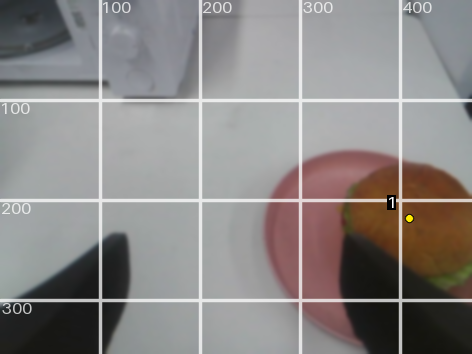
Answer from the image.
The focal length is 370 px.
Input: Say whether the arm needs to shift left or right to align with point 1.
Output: right
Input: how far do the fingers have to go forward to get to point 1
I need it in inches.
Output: roughly 5.9 in
